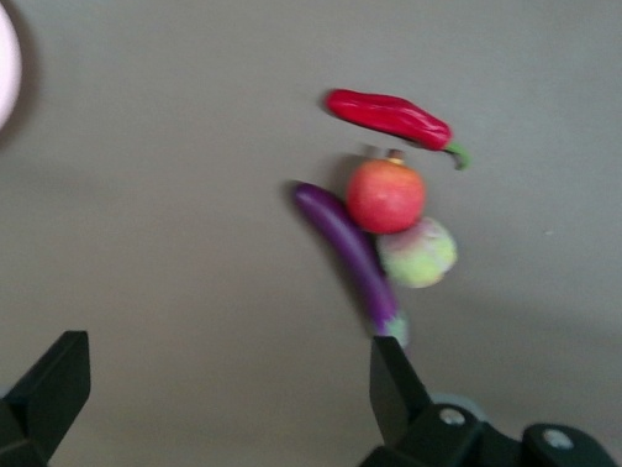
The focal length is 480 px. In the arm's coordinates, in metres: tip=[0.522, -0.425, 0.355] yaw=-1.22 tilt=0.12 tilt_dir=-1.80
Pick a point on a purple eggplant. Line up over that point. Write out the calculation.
Purple eggplant: pixel (321, 206)
Where the gripper would land: (216, 189)
Gap right in the picture ~ 0.106 m
Gap up in the picture ~ -0.015 m
Picture right, in the arm's axes = (cos(yaw), sin(yaw)) = (cos(-1.22), sin(-1.22)) = (0.344, -0.939)
Picture up, in the arm's axes = (-sin(yaw), cos(yaw)) = (0.939, 0.344)
Move = gap right * picture right + gap up * picture up = 0.106 * (0.344, -0.939) + (-0.015) * (0.939, 0.344) = (0.022, -0.105) m
New position = tip + move = (0.522, -0.425) + (0.022, -0.105) = (0.544, -0.530) m
Distance to move = sqrt(0.022**2 + (-0.105)**2) = 0.107 m
Lined up before the move (within 0.02 m)? 0.107 >= 0.02, so no
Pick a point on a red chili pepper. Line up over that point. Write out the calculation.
Red chili pepper: pixel (395, 115)
Where the gripper would land: (216, 189)
Gap right in the picture ~ 0.184 m
Gap up in the picture ~ 0.075 m
Picture right, in the arm's axes = (cos(yaw), sin(yaw)) = (cos(-1.22), sin(-1.22)) = (0.344, -0.939)
Picture up, in the arm's axes = (-sin(yaw), cos(yaw)) = (0.939, 0.344)
Move = gap right * picture right + gap up * picture up = 0.184 * (0.344, -0.939) + 0.075 * (0.939, 0.344) = (0.134, -0.147) m
New position = tip + move = (0.522, -0.425) + (0.134, -0.147) = (0.656, -0.572) m
Distance to move = sqrt(0.134**2 + (-0.147)**2) = 0.199 m
Lined up before the move (within 0.02 m)? 0.199 >= 0.02, so no
